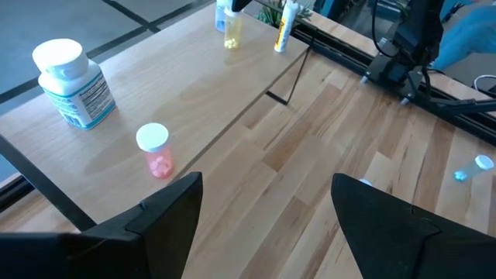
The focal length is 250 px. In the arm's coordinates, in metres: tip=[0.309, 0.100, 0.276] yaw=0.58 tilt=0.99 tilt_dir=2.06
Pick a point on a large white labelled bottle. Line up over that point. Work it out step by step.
Large white labelled bottle: at (70, 81)
Where the gripper would land: below the image
Error right in the image ≈ -0.168 m
Error up in the image ≈ 0.132 m
Image right, in the arm's axes = (cos(yaw), sin(yaw)) = (cos(0.58), sin(0.58)) = (0.836, 0.548)
Image up, in the arm's axes = (-sin(yaw), cos(yaw)) = (-0.548, 0.836)
Move = error right × image right + error up × image up = -0.168 × (0.836, 0.548) + 0.132 × (-0.548, 0.836) = (-0.213, 0.018) m
New position = tip + move = (0.309, 0.100) + (-0.213, 0.018) = (0.096, 0.118) m
Length of the move = √((-0.213)² + 0.018²) = 0.214 m
Lined up before the move (within 0.02 m)? 0.214 ≥ 0.02, so no
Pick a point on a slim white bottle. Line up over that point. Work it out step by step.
Slim white bottle: at (283, 28)
Where the gripper would land: below the image
Error right in the image ≈ 0.054 m
Error up in the image ≈ 0.311 m
Image right, in the arm's axes = (cos(yaw), sin(yaw)) = (cos(0.58), sin(0.58)) = (0.836, 0.548)
Image up, in the arm's axes = (-sin(yaw), cos(yaw)) = (-0.548, 0.836)
Move = error right × image right + error up × image up = 0.054 × (0.836, 0.548) + 0.311 × (-0.548, 0.836) = (-0.125, 0.290) m
New position = tip + move = (0.309, 0.100) + (-0.125, 0.290) = (0.184, 0.390) m
Length of the move = √((-0.125)² + 0.290²) = 0.316 m
Lined up before the move (within 0.02 m)? 0.316 ≥ 0.02, so no
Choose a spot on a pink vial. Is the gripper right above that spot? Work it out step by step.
Pink vial: at (155, 151)
Where the gripper would land: below the image
Error right in the image ≈ -0.080 m
Error up in the image ≈ 0.070 m
Image right, in the arm's axes = (cos(yaw), sin(yaw)) = (cos(0.58), sin(0.58)) = (0.836, 0.548)
Image up, in the arm's axes = (-sin(yaw), cos(yaw)) = (-0.548, 0.836)
Move = error right × image right + error up × image up = -0.080 × (0.836, 0.548) + 0.070 × (-0.548, 0.836) = (-0.105, 0.015) m
New position = tip + move = (0.309, 0.100) + (-0.105, 0.015) = (0.204, 0.115) m
Length of the move = √((-0.105)² + 0.015²) = 0.106 m
Lined up (within 0.02 m)? 0.106 ≥ 0.02, so no
